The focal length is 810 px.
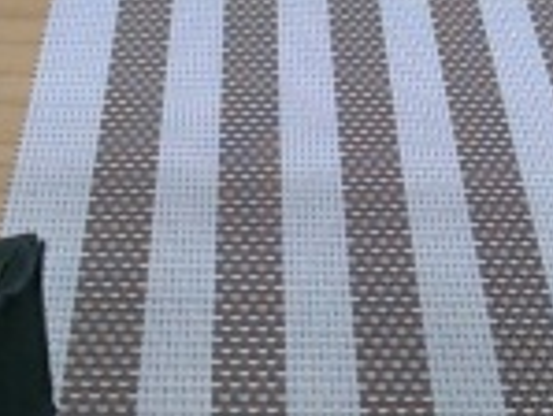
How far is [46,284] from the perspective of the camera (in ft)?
0.435

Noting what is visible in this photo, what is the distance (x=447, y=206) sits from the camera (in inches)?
5.79

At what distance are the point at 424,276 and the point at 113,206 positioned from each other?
5.6 centimetres

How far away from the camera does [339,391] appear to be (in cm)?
12.4

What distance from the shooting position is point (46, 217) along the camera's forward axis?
14.2 cm

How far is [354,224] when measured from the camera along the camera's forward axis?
0.471 ft

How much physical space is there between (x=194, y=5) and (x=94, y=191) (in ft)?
0.179

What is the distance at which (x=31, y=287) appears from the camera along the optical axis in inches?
3.53

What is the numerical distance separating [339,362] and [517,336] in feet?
0.099

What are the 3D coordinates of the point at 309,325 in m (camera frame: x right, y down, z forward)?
(0.005, 0.019, 0.131)

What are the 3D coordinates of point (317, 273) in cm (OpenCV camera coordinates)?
(0.7, 1.1, 13.7)

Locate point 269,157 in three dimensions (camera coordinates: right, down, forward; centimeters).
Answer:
(-0.1, -0.9, 15.2)

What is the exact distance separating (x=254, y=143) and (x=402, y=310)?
44 mm

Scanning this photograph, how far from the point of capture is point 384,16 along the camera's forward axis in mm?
178

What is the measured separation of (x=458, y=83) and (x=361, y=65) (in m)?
0.020

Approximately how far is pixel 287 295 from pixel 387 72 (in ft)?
0.191

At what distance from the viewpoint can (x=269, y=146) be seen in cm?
15.4

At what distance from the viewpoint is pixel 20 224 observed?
14.0 centimetres
